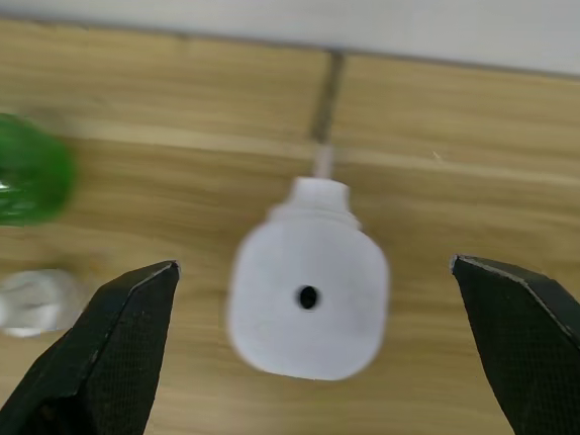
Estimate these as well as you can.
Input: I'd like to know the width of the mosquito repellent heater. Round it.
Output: 5 centimetres
